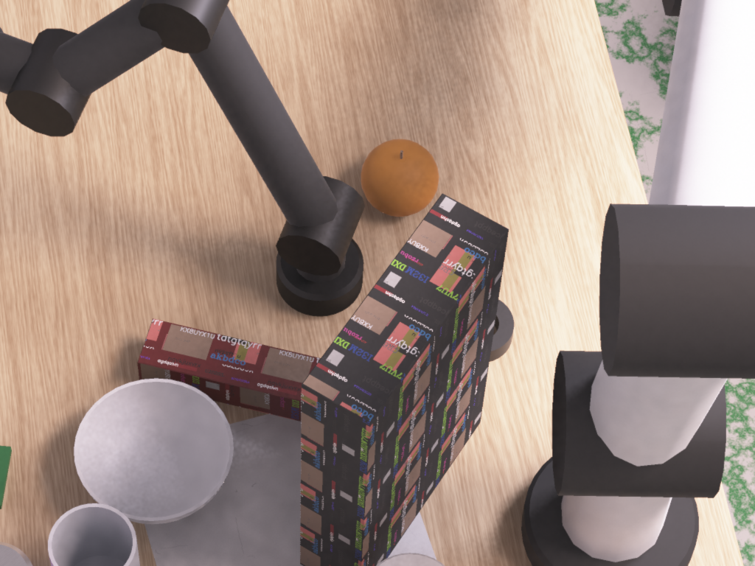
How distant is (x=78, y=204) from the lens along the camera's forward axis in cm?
214.2

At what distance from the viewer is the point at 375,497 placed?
5.971 ft

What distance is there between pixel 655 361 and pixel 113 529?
0.588 metres

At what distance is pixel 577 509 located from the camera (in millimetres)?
1903

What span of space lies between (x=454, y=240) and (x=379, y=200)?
1.143ft

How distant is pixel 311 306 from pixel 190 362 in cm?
12.3

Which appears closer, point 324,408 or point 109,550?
point 324,408

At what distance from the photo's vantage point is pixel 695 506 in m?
1.972

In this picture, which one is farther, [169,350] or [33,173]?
[33,173]

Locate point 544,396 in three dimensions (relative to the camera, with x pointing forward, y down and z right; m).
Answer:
(2.057, 0.098, 0.143)

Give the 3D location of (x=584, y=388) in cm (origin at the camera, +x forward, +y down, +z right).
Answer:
(177.9, 7.8, 15.3)

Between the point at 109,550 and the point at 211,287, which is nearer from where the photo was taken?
the point at 109,550

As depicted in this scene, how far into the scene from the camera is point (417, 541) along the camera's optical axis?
6.509 feet

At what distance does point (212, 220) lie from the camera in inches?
84.15

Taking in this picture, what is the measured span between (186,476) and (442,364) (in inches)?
12.15

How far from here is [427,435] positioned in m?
1.875

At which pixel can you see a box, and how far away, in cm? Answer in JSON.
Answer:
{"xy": [399, 389], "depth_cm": 171.6}

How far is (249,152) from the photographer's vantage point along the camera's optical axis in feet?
6.333
